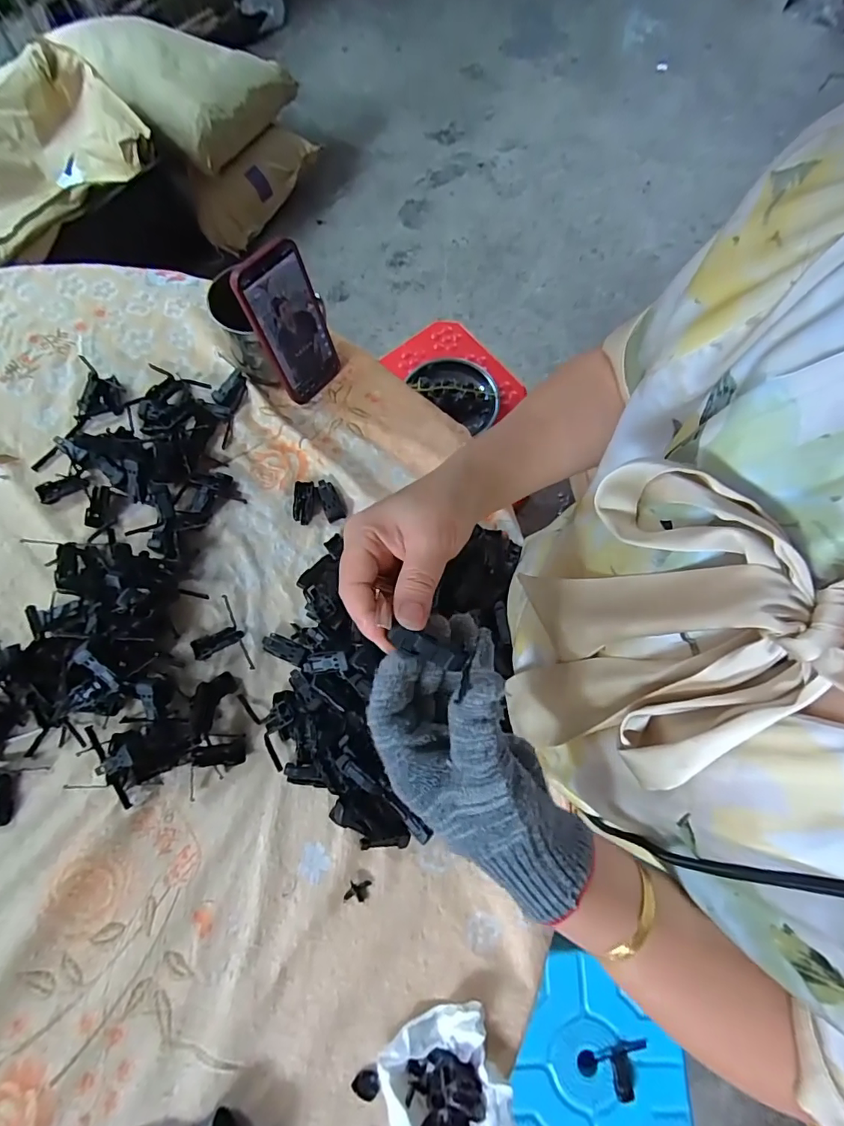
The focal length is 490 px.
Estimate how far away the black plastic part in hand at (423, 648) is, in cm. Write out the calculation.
Edge pixels: (390, 631), (465, 663)
Actual size across the line of sight: about 4.2 cm
Size in the image = sqrt((465 - 390)^2 + (663 - 631)^2) = 82 px
Distance from the camera = focal length * actual size / size in the image = 490 * 4.2 / 82 = 25.1 cm
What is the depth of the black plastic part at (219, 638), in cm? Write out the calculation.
Edge pixels: (222, 595), (252, 669)
Actual size across the line of sight: about 8.1 cm
Size in the image = sqrt((252 - 222)^2 + (669 - 595)^2) = 80 px
Distance from the camera = focal length * actual size / size in the image = 490 * 8.1 / 80 = 49.6 cm
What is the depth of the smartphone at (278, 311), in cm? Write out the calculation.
Edge pixels: (254, 252), (322, 390)
Actual size across the line of sight: about 16.3 cm
Size in the image = sqrt((322 - 254)^2 + (390 - 252)^2) = 154 px
Distance from the camera = focal length * actual size / size in the image = 490 * 16.3 / 154 = 51.9 cm
